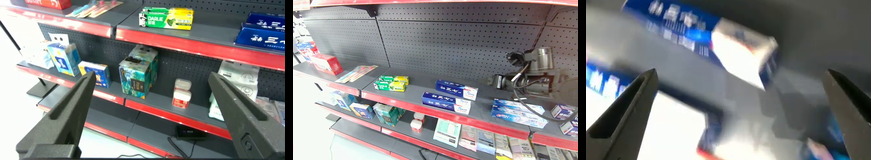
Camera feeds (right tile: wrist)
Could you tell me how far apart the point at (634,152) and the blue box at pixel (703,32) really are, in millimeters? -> 193 millimeters
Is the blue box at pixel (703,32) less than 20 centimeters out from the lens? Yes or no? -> no
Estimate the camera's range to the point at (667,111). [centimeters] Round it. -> 24 centimeters
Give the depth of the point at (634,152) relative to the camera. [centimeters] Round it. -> 10 centimeters
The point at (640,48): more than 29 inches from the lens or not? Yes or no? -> no
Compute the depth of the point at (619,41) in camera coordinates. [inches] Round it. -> 16 inches
